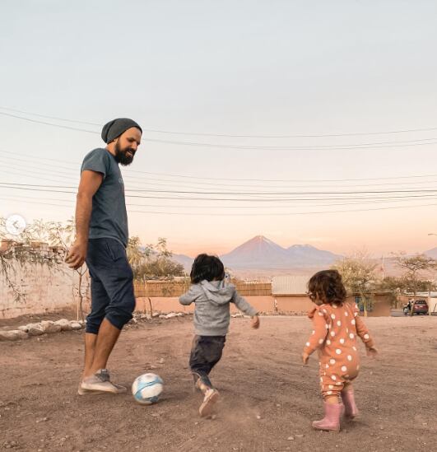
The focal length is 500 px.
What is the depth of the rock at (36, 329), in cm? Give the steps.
Opposite edges: (27, 329), (44, 329)
Actual size: about 34.7 cm
Size in pixels = 44 - 27 = 17 px
Distance = focal length * actual size / size in pixels = 500 * 34.7 / 17 = 1020.6 cm
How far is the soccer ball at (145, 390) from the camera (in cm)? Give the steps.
Opposite edges: (131, 389), (163, 389)
Actual size: about 26.9 cm
Size in pixels = 163 - 131 = 32 px
Distance = focal length * actual size / size in pixels = 500 * 26.9 / 32 = 420.3 cm
